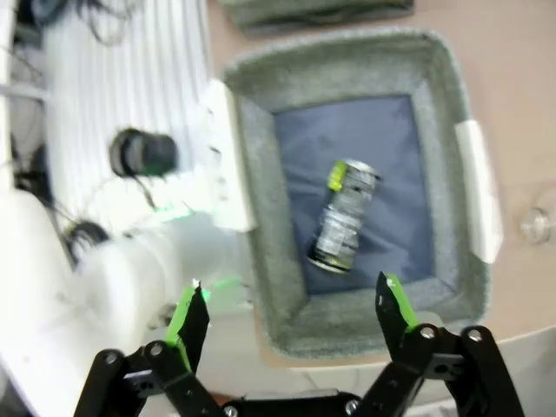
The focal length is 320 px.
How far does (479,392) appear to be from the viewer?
0.068 m

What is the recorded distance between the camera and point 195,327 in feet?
0.413

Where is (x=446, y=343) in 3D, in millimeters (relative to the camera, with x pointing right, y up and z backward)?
(58, -42, -88)

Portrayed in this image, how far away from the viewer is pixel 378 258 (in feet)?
1.106

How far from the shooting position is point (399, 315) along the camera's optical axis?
111 mm

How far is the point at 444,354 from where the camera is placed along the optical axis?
83mm

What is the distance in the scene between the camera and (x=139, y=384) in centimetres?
9.0

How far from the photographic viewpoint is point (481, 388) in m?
0.067

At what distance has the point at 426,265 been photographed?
0.323m
